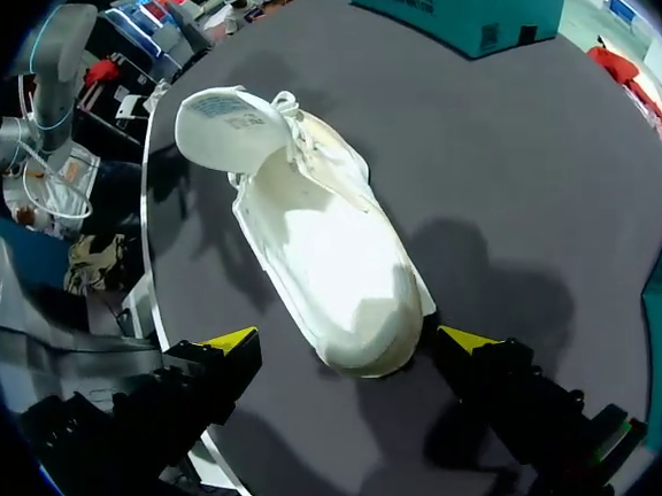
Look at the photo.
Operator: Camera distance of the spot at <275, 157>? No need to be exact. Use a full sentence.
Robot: The spot at <275, 157> is at a depth of 16 cm.
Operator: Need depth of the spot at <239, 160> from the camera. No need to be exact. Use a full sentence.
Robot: From the lens, the spot at <239, 160> is about 15 cm away.
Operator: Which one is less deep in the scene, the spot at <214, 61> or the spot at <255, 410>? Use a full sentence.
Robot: Of the spot at <214, 61> and the spot at <255, 410>, the camera is closer to the spot at <255, 410>.
